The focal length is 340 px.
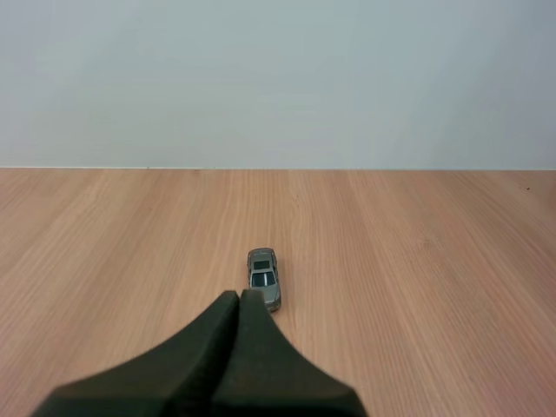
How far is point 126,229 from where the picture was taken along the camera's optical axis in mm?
367

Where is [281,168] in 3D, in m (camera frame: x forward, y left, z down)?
(0.487, -0.003, -0.063)

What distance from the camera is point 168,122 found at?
44.5 cm

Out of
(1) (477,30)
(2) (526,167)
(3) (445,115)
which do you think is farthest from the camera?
(2) (526,167)

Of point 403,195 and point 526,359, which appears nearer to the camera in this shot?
point 526,359

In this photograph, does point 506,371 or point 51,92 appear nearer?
point 506,371

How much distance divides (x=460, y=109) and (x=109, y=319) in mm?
469

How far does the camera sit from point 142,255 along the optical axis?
332 mm

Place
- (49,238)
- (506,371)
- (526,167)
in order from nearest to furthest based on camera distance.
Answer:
(506,371), (49,238), (526,167)

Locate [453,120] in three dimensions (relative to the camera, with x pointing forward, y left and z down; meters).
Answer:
(0.451, -0.233, -0.124)

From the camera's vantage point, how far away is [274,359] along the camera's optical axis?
6.9 cm

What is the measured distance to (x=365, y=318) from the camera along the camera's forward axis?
274 mm

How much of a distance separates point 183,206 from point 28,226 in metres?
0.168

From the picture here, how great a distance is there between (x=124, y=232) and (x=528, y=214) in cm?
46.8

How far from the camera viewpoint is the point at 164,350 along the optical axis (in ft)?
0.229

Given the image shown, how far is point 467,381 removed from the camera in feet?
0.753

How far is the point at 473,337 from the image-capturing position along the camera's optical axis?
0.259 meters

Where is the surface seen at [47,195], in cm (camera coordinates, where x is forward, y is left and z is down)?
(42.2, 29.5, -2.0)

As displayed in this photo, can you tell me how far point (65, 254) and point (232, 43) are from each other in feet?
0.961

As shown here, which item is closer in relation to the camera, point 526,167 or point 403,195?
point 403,195

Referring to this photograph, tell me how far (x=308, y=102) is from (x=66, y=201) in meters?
0.326

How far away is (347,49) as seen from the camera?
0.398 m

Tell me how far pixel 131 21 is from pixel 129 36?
1.7 centimetres
